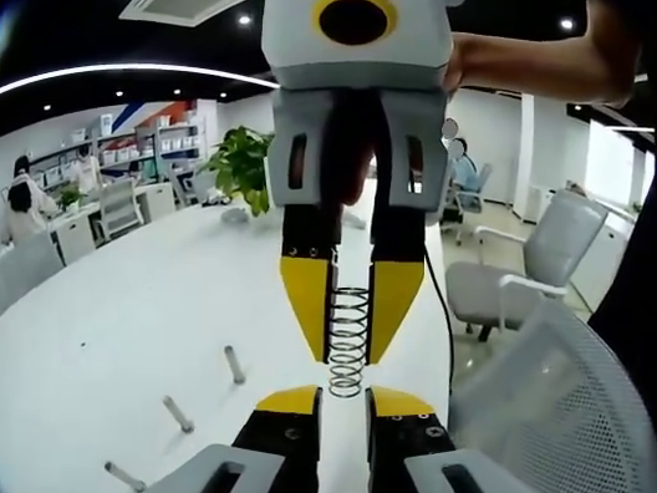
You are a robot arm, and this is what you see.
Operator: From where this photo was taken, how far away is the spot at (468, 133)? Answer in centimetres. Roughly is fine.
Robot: 449
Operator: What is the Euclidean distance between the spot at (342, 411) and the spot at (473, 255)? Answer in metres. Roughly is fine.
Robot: 2.79
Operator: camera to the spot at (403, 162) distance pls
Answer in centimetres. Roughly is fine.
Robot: 11
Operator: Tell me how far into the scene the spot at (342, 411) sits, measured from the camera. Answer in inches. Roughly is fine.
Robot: 10
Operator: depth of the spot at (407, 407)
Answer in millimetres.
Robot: 80
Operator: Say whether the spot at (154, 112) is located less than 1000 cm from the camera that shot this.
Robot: yes
